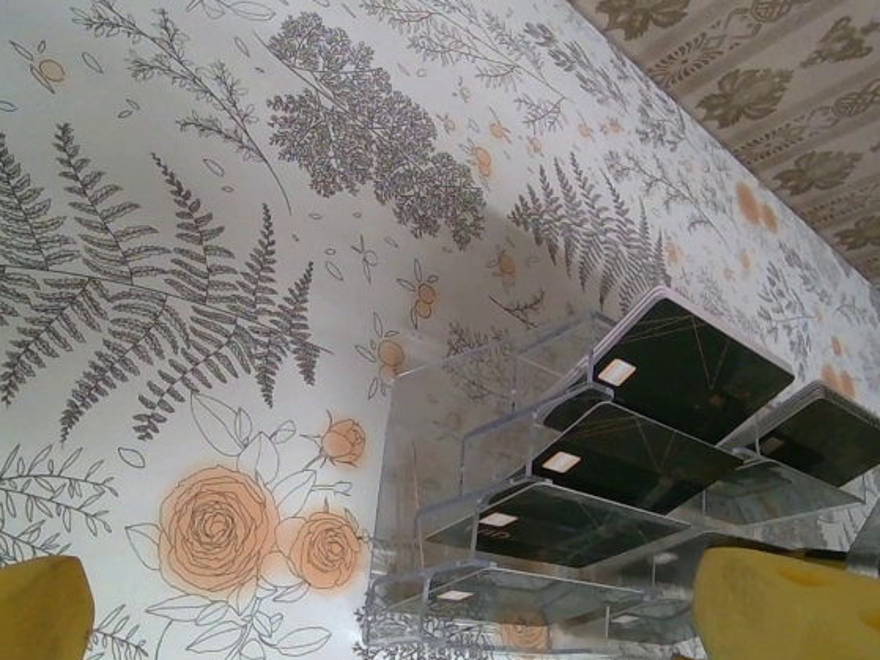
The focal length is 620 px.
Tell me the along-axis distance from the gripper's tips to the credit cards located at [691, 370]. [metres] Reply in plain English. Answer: The approach-axis offset between the TCP and the credit cards located at [691, 370] is 0.107 m.
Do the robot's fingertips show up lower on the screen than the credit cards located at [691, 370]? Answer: Yes.
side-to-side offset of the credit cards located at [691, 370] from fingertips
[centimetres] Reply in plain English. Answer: Compared with the fingertips, the credit cards located at [691, 370] sits off to the side by 9.8 cm to the right.
